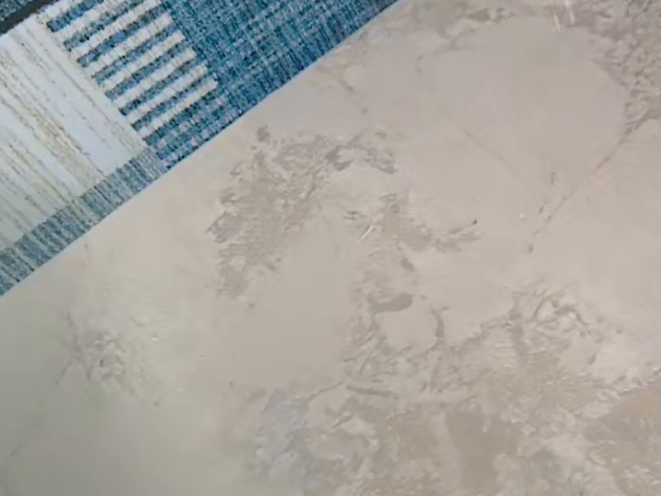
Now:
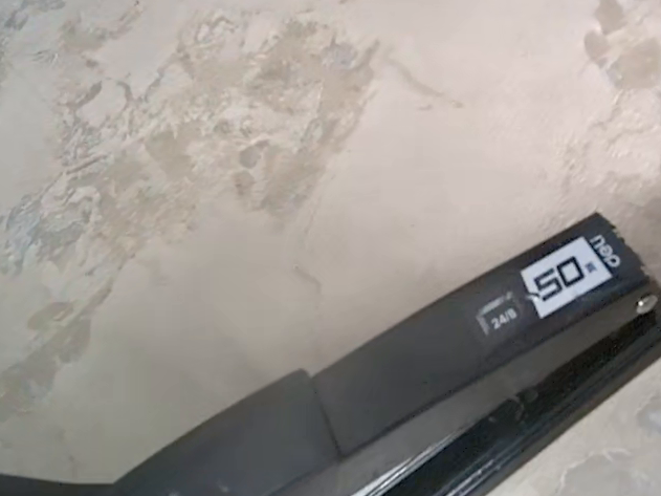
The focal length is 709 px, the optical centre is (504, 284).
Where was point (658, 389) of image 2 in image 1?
out of view
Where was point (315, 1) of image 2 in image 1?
out of view
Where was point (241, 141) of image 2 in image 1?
out of view
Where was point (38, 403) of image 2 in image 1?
out of view
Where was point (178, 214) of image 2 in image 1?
out of view
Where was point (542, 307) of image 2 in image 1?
out of view
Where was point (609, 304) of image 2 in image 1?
out of view
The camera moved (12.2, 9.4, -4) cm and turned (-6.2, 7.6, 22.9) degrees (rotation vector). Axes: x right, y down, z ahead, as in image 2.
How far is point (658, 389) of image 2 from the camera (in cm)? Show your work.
Same point in image 1: out of view, so can't triangulate
Depth by eye ≈ 18.9 cm
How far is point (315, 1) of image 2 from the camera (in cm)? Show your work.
Same point in image 1: out of view, so can't triangulate
Depth by eye ≈ 31.6 cm
